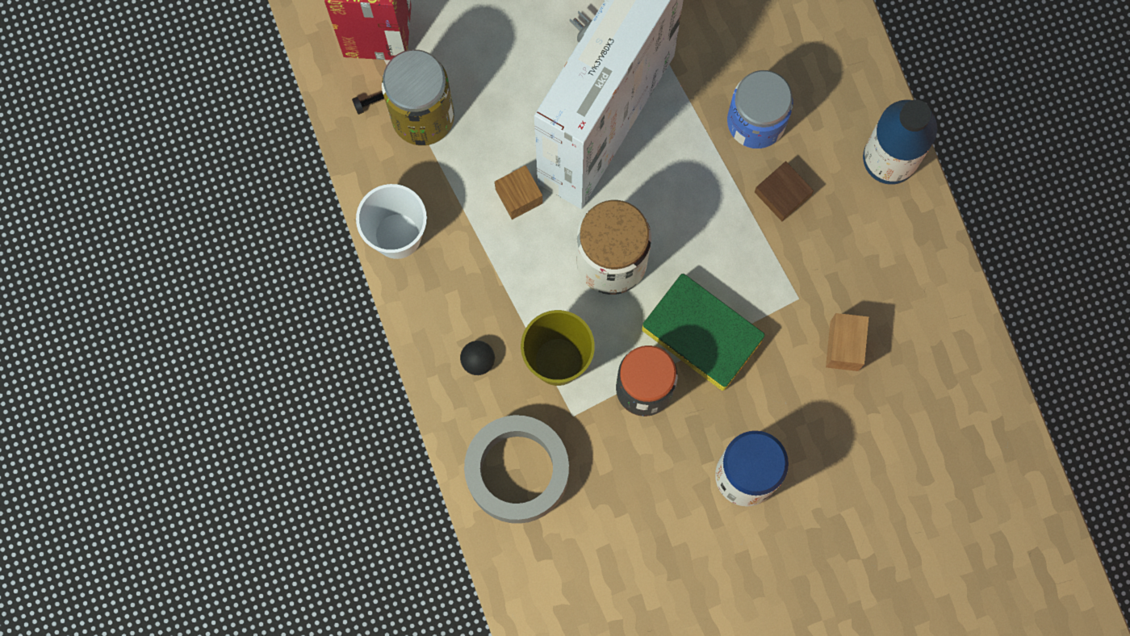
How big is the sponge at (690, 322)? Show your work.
Actual size ≈ 11.0 cm
Edges: (661, 300), (744, 362)
Size in pixels = √((744 − 661)² + (362 − 300)²) = 104 px
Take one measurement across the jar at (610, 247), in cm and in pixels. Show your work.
Actual size ≈ 7.5 cm
Edges: (576, 247), (650, 247)
Size in pixels = 650 − 576 = 74 px
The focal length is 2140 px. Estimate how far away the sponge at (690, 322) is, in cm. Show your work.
Distance = focal length × actual size ÷ size in pixels = 2140 × 11.0 ÷ 104 = 226.3 cm
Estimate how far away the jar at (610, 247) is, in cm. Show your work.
Distance = focal length × actual size ÷ size in pixels = 2140 × 7.5 ÷ 74 = 216.9 cm
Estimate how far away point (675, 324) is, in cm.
227.1
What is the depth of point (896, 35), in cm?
334.2
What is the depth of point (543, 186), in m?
2.323
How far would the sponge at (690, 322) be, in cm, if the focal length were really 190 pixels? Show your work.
Distance = focal length × actual size ÷ size in pixels = 190 × 11.0 ÷ 104 = 20.1 cm
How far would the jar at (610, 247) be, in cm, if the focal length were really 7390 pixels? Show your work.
Distance = focal length × actual size ÷ size in pixels = 7390 × 7.5 ÷ 74 = 749.0 cm
